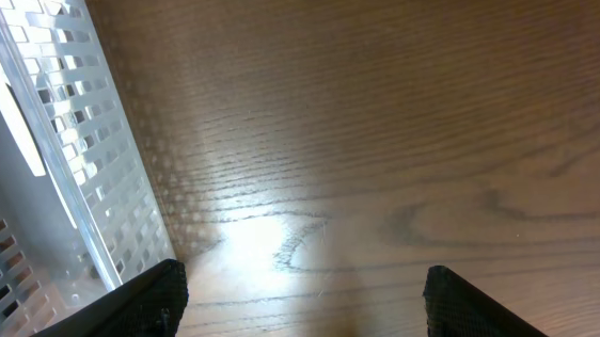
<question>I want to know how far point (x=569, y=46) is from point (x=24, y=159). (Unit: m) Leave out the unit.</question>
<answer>0.383</answer>
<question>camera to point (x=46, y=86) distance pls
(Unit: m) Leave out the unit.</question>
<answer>0.154</answer>
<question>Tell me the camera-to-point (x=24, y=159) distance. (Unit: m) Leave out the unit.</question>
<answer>0.239</answer>
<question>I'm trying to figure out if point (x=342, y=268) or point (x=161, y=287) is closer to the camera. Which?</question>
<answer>point (x=161, y=287)</answer>
